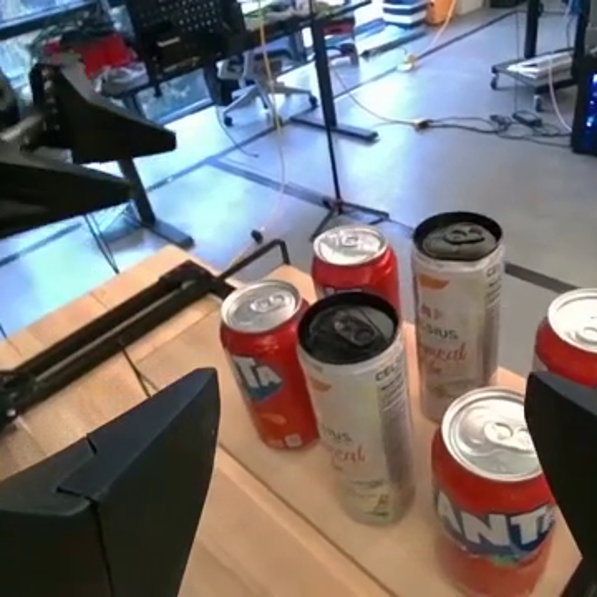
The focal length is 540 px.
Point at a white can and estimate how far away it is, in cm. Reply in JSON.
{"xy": [352, 354], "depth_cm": 26.5}
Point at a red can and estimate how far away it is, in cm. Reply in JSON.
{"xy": [264, 307], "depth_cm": 35.7}
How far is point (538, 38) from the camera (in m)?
3.928
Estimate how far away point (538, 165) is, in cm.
282.1
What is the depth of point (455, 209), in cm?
259.3
